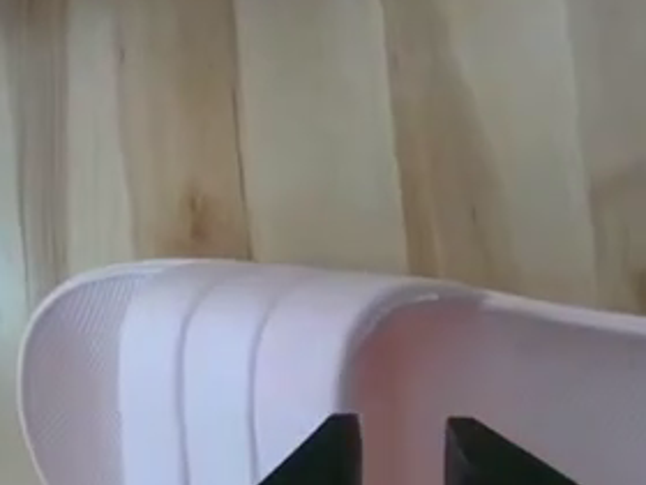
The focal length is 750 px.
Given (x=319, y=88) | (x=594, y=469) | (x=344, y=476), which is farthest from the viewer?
(x=319, y=88)

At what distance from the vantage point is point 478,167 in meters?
0.20

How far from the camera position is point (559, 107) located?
0.20 meters

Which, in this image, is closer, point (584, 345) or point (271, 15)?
point (584, 345)

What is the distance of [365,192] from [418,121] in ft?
0.08

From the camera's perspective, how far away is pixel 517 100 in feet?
0.66

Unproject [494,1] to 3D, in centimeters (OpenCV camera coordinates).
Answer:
(4.6, -6.5, 20.8)

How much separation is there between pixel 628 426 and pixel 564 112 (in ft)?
0.27

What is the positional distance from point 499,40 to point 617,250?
64mm

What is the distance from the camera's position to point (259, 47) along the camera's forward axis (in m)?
0.23

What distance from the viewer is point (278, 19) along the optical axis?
23.0 cm

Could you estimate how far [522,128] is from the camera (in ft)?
0.66

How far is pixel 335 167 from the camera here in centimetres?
21.9

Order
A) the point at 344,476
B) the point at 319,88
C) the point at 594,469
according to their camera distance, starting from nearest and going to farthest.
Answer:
1. the point at 344,476
2. the point at 594,469
3. the point at 319,88

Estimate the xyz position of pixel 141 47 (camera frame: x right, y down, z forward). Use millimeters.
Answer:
(-58, -62, 247)

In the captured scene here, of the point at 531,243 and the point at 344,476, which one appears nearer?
the point at 344,476

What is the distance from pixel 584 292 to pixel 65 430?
14.9 centimetres

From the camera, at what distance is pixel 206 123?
0.23 meters

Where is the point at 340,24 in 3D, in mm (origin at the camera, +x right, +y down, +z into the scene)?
(5, -62, 223)

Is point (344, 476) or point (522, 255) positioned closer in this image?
point (344, 476)

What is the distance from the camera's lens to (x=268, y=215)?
0.737ft

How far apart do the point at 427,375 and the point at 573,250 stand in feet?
0.18

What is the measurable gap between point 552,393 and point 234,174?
0.376 feet
